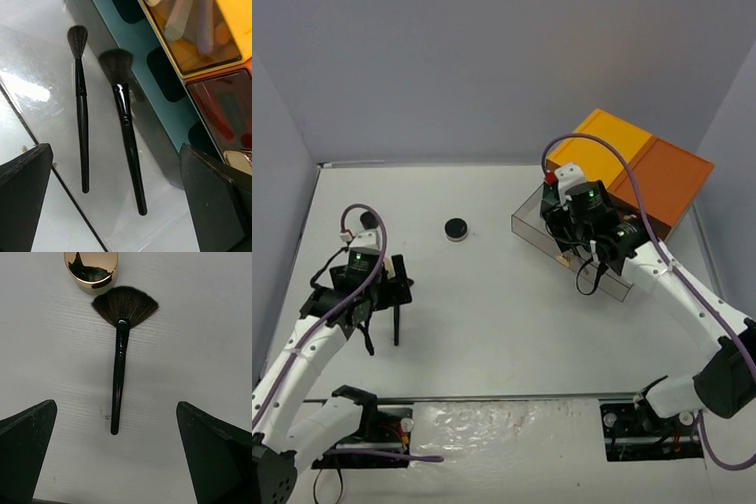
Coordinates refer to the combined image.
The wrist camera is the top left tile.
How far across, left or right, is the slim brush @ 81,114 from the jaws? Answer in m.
Left 0.047 m
